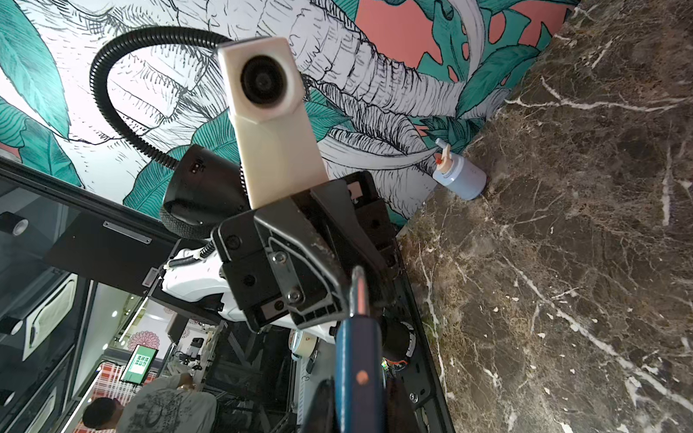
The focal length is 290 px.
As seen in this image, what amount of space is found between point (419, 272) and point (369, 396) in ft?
1.77

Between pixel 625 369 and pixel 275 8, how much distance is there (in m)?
0.66

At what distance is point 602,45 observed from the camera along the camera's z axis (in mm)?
422

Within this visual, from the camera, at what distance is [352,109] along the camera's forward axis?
61.9 centimetres

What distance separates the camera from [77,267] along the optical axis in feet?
2.43

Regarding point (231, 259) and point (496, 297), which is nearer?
point (231, 259)

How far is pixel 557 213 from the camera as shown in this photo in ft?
1.23

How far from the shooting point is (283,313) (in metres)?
0.18

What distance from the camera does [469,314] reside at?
1.424ft

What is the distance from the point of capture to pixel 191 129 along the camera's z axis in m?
0.62

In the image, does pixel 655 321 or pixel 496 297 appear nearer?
pixel 655 321

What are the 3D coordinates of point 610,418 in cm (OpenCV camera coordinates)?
(23.8, 17.0, 25.1)

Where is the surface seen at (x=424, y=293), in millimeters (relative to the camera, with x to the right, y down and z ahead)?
(147, 136, 541)

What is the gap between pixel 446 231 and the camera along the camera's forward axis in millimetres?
560

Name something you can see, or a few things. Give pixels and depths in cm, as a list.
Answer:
- blue padlock (358, 362): 6.9 cm

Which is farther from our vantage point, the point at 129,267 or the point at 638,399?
the point at 129,267

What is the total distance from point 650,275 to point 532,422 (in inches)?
7.16

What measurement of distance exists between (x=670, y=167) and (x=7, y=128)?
1.05m
